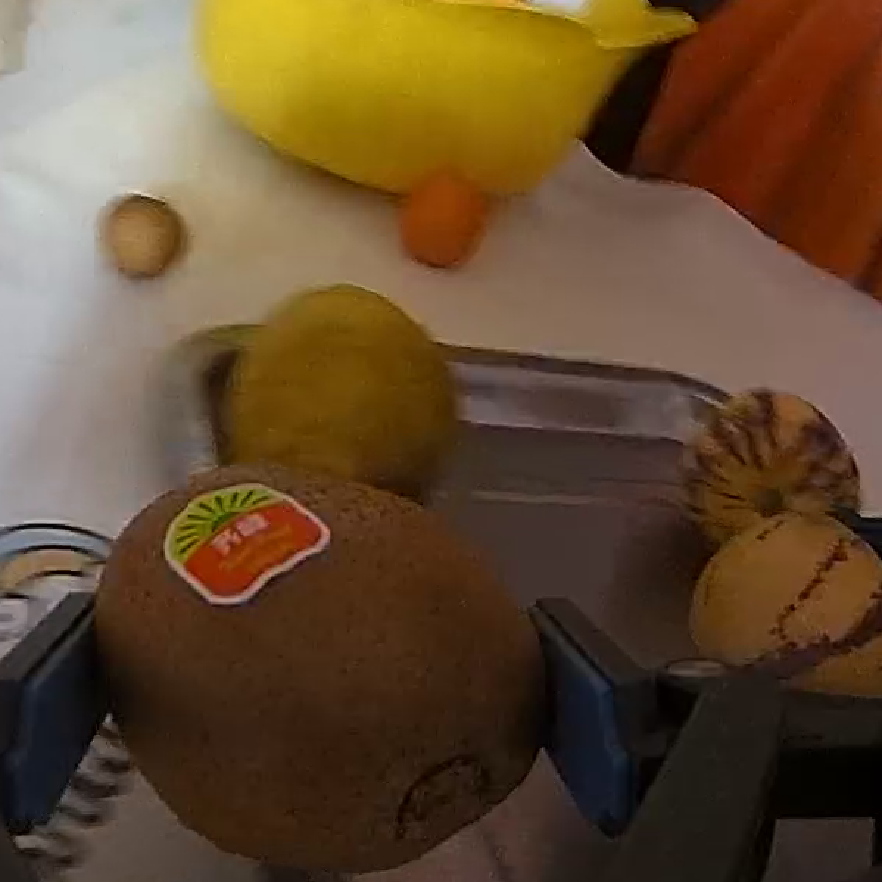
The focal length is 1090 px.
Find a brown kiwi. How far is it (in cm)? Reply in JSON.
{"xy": [343, 720], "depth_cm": 11.6}
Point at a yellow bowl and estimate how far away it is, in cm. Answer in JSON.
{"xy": [383, 81], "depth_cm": 38.0}
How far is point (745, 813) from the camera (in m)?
0.072
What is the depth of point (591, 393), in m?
0.334
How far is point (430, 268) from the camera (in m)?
0.396
